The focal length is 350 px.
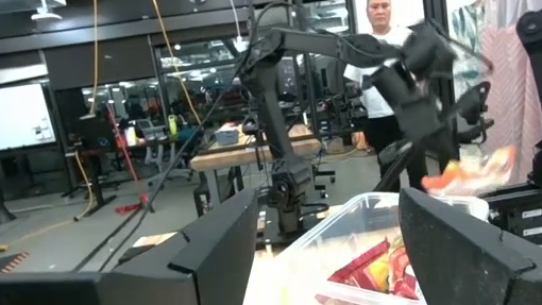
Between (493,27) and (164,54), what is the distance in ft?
12.49

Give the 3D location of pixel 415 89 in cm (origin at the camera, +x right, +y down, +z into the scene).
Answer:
(23.9, -10.4, 54.9)

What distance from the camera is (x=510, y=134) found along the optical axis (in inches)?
107.83

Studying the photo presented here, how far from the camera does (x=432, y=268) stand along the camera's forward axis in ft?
0.27

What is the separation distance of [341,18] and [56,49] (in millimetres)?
3733

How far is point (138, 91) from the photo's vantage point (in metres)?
4.65

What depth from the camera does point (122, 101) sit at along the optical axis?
4662mm

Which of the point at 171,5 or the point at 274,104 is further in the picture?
the point at 171,5

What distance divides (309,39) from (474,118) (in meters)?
2.29

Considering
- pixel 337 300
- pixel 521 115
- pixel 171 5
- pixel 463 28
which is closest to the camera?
pixel 337 300

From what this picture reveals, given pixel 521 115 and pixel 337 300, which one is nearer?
pixel 337 300

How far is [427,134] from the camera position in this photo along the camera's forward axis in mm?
553

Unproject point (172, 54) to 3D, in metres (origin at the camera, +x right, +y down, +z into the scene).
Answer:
(-1.285, -1.290, 4.591)

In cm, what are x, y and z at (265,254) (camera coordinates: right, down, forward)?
(-1.1, 21.6, 73.5)

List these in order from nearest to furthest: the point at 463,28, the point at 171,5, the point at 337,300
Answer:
the point at 337,300 < the point at 463,28 < the point at 171,5

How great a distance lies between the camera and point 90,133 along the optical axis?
4518mm

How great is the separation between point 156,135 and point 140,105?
45.4 cm

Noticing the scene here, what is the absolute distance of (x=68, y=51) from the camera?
452.6 cm

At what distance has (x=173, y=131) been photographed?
463.9 cm

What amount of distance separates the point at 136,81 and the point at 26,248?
7.420 feet

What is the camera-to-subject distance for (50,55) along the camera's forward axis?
14.855 feet

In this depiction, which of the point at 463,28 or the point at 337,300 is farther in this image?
the point at 463,28

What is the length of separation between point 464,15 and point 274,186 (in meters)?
3.67
